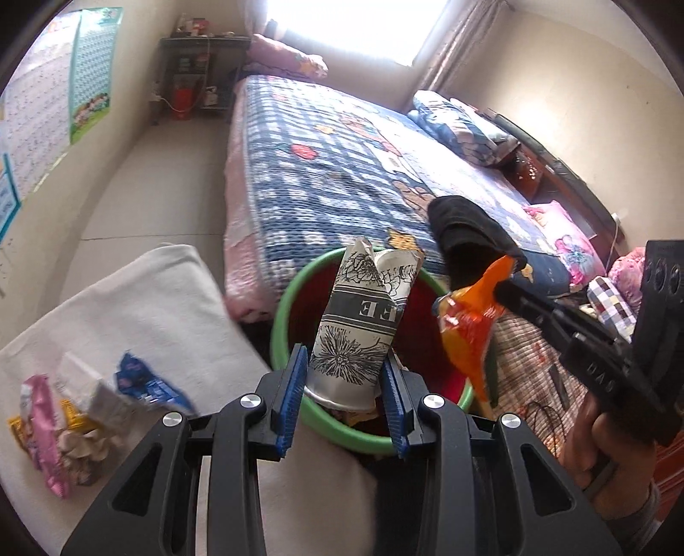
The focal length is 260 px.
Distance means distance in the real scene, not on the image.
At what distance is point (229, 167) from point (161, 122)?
5.385ft

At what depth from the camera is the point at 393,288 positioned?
116 mm

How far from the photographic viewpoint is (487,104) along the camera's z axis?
183.5cm

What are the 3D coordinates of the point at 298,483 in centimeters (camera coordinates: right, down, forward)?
(-5.0, 22.4, 23.7)

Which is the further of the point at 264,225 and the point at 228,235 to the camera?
the point at 228,235

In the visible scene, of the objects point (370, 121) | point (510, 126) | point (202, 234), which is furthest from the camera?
point (510, 126)

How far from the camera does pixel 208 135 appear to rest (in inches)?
56.28

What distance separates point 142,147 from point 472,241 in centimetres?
186.5

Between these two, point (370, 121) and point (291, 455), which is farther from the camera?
point (370, 121)

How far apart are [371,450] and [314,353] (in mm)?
157

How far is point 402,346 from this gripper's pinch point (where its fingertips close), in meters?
0.287

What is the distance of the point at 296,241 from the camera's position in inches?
15.36

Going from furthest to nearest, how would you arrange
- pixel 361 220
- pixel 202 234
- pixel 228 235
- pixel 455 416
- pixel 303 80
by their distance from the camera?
pixel 303 80
pixel 202 234
pixel 361 220
pixel 228 235
pixel 455 416

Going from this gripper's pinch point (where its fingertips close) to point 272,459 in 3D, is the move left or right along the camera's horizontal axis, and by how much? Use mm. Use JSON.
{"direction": "left", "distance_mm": 21}

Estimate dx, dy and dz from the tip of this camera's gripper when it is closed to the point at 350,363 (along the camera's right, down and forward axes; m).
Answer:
(0.004, -0.004, -0.025)

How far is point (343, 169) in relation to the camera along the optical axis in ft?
2.097

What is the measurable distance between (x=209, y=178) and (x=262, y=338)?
118.1cm

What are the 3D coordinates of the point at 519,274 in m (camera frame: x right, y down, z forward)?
(0.618, -0.049, 0.766)

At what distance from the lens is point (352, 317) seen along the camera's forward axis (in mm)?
112

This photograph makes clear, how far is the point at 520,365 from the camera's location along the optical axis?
0.572 meters

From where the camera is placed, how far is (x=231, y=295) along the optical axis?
34.5cm

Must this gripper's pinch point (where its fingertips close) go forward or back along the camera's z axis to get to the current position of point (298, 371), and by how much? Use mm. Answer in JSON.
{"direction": "back", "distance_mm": 33}

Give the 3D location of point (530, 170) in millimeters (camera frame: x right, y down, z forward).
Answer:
(1492, -932, 1524)

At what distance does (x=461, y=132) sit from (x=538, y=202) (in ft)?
2.640

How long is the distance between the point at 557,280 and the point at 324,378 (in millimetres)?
1370

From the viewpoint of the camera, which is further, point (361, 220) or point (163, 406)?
point (361, 220)

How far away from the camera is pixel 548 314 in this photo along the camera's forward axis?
0.121 m
